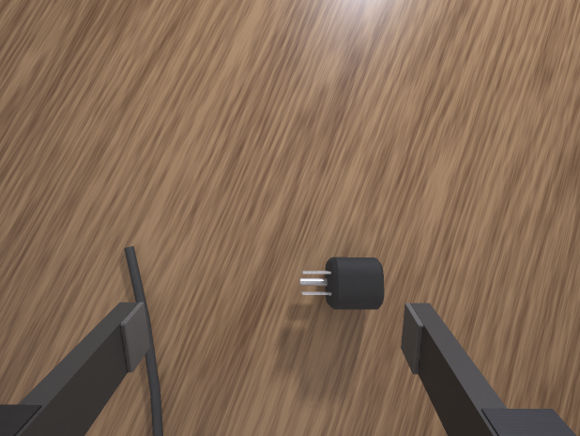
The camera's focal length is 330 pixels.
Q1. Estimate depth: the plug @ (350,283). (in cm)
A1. About 19.6 cm.

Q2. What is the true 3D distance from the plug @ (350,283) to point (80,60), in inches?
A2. About 9.4 in.

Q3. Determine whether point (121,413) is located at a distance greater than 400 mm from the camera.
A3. No.

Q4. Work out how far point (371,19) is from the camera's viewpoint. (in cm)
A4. About 25.8 cm.

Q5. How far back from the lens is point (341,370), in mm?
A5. About 219 mm.

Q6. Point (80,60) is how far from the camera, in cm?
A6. About 23.3 cm.

